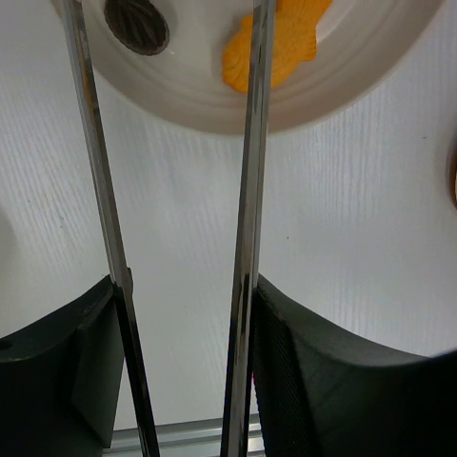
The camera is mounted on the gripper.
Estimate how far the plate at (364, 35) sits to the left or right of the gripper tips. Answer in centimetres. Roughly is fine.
right 9 cm
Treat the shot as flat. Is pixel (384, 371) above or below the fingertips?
below
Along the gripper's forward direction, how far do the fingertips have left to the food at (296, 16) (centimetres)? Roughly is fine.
12 cm
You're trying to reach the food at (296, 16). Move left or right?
right
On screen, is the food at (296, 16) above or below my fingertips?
above
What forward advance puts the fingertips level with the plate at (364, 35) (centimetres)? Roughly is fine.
12 cm
